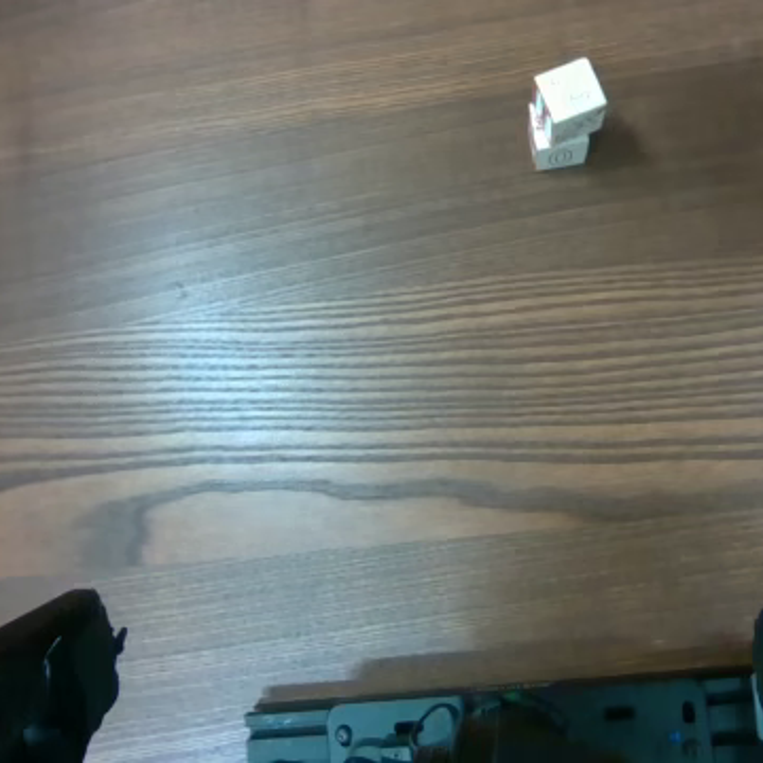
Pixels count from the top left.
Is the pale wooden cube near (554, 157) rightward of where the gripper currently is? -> yes
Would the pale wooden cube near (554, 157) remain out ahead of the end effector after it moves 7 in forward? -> yes
